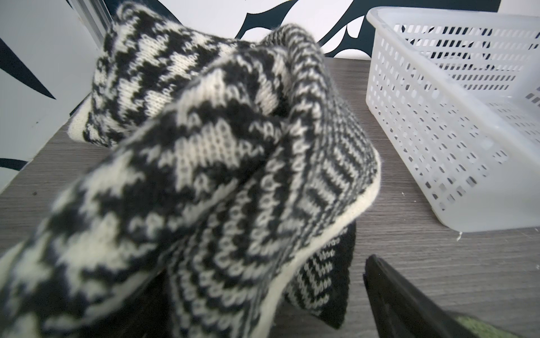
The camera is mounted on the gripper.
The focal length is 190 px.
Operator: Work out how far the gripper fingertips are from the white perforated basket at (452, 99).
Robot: 0.162 m
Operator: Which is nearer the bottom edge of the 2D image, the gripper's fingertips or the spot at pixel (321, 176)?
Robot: the gripper's fingertips
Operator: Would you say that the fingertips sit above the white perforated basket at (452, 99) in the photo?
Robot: no
